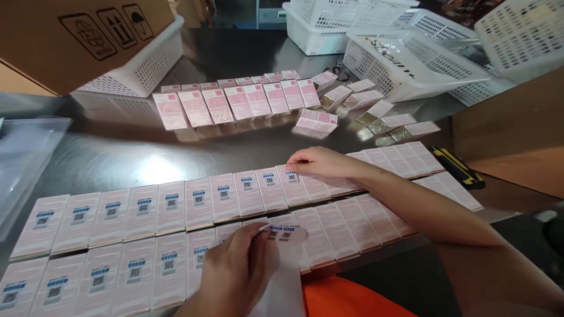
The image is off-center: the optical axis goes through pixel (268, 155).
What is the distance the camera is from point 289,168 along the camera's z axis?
258 mm

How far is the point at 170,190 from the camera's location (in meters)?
0.245

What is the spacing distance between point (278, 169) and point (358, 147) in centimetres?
35.0

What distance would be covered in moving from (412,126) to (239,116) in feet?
1.518

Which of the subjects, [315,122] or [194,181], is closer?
[194,181]

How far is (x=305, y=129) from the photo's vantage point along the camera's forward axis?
0.406 metres

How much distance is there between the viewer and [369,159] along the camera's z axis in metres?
0.312

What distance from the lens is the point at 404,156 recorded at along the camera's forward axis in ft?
1.069

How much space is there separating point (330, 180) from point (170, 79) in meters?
0.639

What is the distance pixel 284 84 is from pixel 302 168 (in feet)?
1.015

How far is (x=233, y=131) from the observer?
39.8 cm

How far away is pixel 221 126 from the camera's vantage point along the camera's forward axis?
384 millimetres

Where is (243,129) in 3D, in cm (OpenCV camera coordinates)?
(-7.3, -10.2, 40.9)

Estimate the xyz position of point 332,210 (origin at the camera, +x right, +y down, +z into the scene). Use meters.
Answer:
(0.115, 0.131, 0.249)

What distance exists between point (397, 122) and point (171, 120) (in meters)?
0.572

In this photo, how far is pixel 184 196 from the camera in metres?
0.241

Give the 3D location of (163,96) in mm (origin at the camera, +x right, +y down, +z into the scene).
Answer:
(-227, -170, 300)

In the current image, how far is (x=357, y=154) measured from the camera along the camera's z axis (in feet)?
1.036

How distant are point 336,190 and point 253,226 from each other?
7.01 inches
